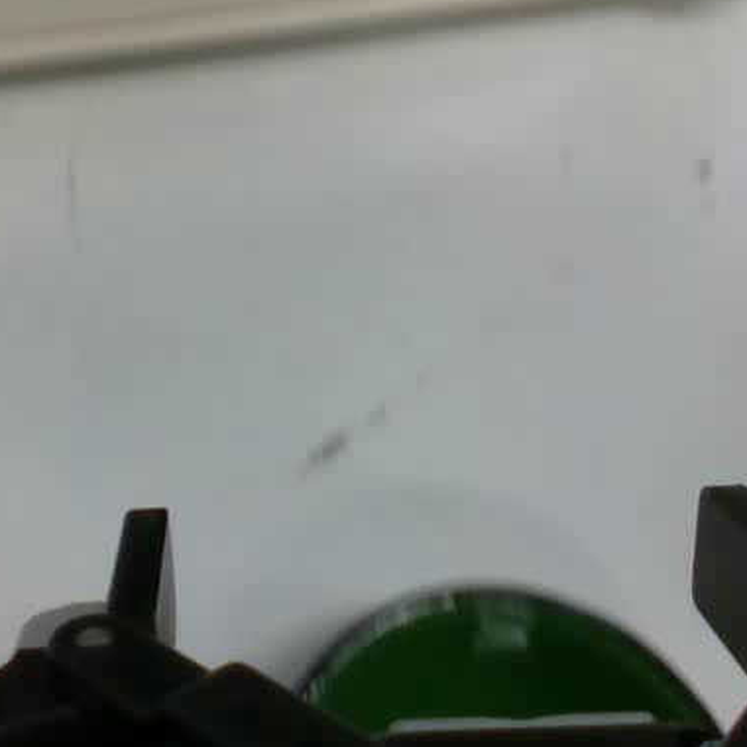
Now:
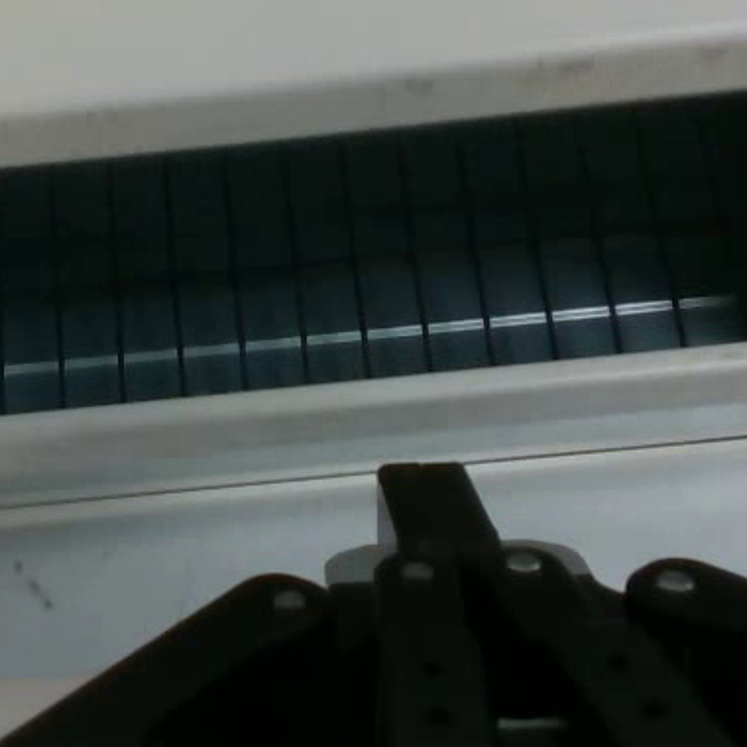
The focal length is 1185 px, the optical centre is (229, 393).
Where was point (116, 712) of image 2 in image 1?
on the gripper
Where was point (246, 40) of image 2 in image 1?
out of view
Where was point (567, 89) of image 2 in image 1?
out of view
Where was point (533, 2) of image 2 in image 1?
out of view
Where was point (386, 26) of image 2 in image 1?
out of view
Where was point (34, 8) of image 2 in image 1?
out of view
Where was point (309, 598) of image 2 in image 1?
on the gripper
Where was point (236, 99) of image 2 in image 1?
out of view
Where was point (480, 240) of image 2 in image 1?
out of view
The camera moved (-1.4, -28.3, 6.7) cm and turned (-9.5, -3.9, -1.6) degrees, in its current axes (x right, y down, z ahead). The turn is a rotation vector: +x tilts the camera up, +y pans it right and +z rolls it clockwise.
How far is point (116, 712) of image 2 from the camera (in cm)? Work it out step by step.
In image 1: it moves with the camera, so can't triangulate
Depth: about 12.0 cm
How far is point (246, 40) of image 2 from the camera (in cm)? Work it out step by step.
In image 1: out of view, so can't triangulate
Depth: about 18.9 cm
